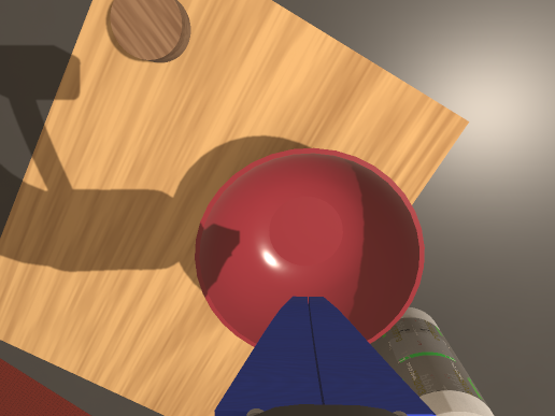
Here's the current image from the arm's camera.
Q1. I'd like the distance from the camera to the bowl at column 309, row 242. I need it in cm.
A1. Roughly 28.1 cm from the viewpoint.

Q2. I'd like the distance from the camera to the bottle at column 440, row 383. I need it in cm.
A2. Roughly 22.0 cm from the viewpoint.

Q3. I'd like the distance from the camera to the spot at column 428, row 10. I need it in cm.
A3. Roughly 23.5 cm from the viewpoint.

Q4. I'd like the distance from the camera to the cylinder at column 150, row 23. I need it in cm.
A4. Roughly 22.5 cm from the viewpoint.

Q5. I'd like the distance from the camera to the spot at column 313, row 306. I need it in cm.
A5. Roughly 16.8 cm from the viewpoint.

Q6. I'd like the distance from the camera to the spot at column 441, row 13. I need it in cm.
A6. Roughly 23.5 cm from the viewpoint.

